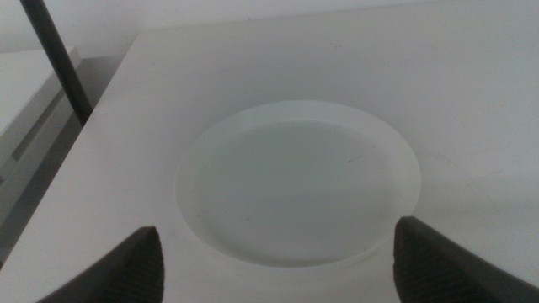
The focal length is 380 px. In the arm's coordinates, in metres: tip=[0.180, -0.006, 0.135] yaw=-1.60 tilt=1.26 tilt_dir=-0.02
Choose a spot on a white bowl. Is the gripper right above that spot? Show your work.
White bowl: pixel (300, 181)
Where the gripper would land: below the picture
Gap right in the picture ≈ 0.017 m
Gap up in the picture ≈ 0.151 m
Picture right, in the arm's axes = (cos(yaw), sin(yaw)) = (cos(-1.60), sin(-1.60)) = (-0.029, -1.000)
Picture up, in the arm's axes = (-sin(yaw), cos(yaw)) = (1.000, -0.029)
Move = gap right × picture right + gap up × picture up = 0.017 × (-0.029, -1.000) + 0.151 × (1.000, -0.029) = (0.151, -0.021) m
Target = tip + move = (0.180, -0.006) + (0.151, -0.021) = (0.331, -0.027) m
Length of the move = √(0.151² + (-0.021)²) = 0.152 m
Lined up (within 0.02 m)? 0.152 ≥ 0.02, so no
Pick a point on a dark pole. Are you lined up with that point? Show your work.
Dark pole: pixel (55, 59)
Where the gripper would land: below the picture
Gap right in the picture ≈ -0.220 m
Gap up in the picture ≈ 0.290 m
Picture right, in the arm's axes = (cos(yaw), sin(yaw)) = (cos(-1.60), sin(-1.60)) = (-0.029, -1.000)
Picture up, in the arm's axes = (-sin(yaw), cos(yaw)) = (1.000, -0.029)
Move = gap right × picture right + gap up × picture up = -0.220 × (-0.029, -1.000) + 0.290 × (1.000, -0.029) = (0.296, 0.212) m
Target = tip + move = (0.180, -0.006) + (0.296, 0.212) = (0.476, 0.206) m
Length of the move = √(0.296² + 0.212²) = 0.364 m
Lined up (within 0.02 m)? 0.364 ≥ 0.02, so no
